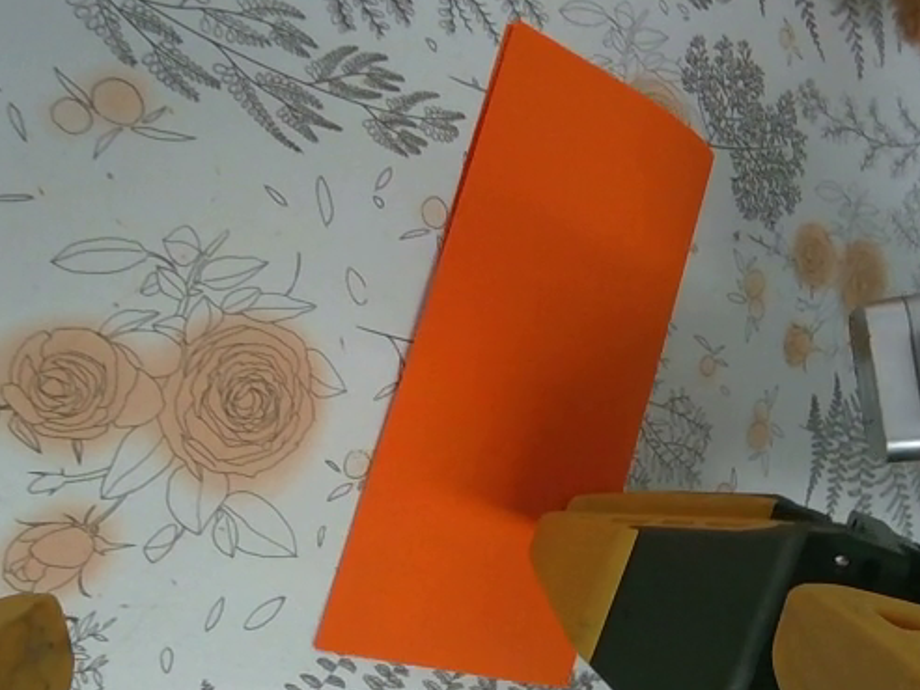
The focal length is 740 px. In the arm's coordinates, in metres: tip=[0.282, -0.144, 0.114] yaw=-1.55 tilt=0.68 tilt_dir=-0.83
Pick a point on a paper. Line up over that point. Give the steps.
Paper: at (564, 316)
Spot straight below the gripper: (202, 490)
Offset right in the picture ≈ 0.119 m
Offset up in the picture ≈ 0.044 m
Picture right, in the arm's axes = (cos(yaw), sin(yaw)) = (cos(-1.55), sin(-1.55)) = (0.021, -1.000)
Picture up, in the arm's axes = (-sin(yaw), cos(yaw)) = (1.000, 0.021)
Move = offset right × picture right + offset up × picture up = 0.119 × (0.021, -1.000) + 0.044 × (1.000, 0.021) = (0.046, -0.118) m
New position = tip + move = (0.282, -0.144) + (0.046, -0.118) = (0.328, -0.262) m
Distance to move = √(0.046² + (-0.118)²) = 0.127 m
Lined up before the move (within 0.02 m)? 0.127 ≥ 0.02, so no
